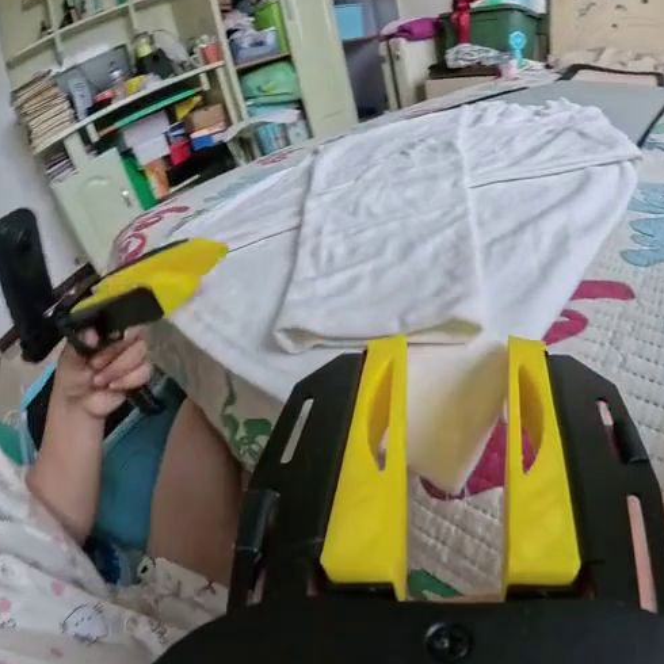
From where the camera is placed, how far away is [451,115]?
1.515 metres

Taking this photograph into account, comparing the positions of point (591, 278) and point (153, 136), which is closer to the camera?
point (591, 278)

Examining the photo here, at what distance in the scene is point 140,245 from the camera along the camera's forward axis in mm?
1464

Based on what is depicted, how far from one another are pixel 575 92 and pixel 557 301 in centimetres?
233.1

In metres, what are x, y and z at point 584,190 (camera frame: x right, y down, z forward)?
(0.521, -0.320, 0.661)

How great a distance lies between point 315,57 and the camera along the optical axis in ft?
18.087

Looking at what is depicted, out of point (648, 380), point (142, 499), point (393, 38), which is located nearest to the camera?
point (648, 380)

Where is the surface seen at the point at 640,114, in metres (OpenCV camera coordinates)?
(1.305, -1.047, 1.174)

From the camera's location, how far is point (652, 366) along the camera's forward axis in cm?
33.8

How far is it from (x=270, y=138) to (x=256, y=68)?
3.836ft

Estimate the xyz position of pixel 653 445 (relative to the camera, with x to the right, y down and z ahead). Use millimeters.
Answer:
(312, 115, 273)

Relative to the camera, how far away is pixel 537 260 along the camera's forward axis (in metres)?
0.534

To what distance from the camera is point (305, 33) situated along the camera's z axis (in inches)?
206.00

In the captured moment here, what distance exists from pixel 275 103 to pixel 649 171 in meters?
6.159

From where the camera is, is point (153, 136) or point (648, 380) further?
point (153, 136)

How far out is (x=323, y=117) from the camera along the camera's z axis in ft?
20.024

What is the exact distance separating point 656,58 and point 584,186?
4.469 meters

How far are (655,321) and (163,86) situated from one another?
6.326m

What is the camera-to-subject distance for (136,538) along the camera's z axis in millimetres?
1601

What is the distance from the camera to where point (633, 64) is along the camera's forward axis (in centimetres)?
263.3

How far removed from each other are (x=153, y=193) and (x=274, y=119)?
7.522 ft

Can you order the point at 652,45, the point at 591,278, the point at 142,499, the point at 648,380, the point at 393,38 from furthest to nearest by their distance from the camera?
the point at 393,38 > the point at 652,45 > the point at 142,499 > the point at 591,278 > the point at 648,380

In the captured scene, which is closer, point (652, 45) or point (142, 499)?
point (142, 499)
